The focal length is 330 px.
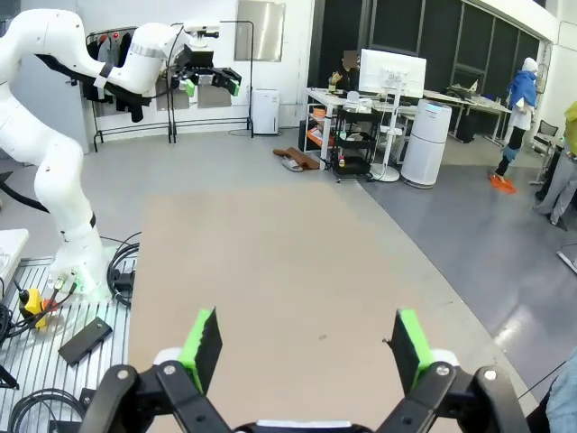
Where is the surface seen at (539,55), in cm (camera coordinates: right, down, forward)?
(496.6, -333.0, 429.1)

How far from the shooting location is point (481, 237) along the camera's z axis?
2.445 m

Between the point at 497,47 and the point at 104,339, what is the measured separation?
248.43 inches

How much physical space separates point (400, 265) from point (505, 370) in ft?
3.305

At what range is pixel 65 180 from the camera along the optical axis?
0.579 m

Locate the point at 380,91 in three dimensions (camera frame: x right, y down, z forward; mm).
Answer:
(902, -1291, 2877)

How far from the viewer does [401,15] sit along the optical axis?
11.934ft

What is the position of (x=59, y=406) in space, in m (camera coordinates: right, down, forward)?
(-0.493, 0.392, 0.481)

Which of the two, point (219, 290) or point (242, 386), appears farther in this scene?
point (219, 290)

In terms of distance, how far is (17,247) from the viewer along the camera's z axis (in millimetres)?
797

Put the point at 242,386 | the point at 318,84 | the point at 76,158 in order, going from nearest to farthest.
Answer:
1. the point at 242,386
2. the point at 76,158
3. the point at 318,84

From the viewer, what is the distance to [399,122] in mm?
3278

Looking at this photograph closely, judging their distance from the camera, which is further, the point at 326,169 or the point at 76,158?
the point at 326,169

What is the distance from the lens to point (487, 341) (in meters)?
1.542

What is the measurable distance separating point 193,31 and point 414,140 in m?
2.878

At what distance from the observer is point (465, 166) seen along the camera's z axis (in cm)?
385.1

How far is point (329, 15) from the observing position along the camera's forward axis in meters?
3.534

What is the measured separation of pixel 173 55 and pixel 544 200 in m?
3.916

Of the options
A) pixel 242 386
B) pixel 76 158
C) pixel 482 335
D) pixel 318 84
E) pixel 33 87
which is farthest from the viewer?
pixel 318 84

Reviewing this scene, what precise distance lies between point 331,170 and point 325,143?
0.951 ft

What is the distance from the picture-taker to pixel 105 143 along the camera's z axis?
3.694m

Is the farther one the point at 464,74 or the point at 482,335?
the point at 464,74

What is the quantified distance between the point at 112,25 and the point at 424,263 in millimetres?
4105
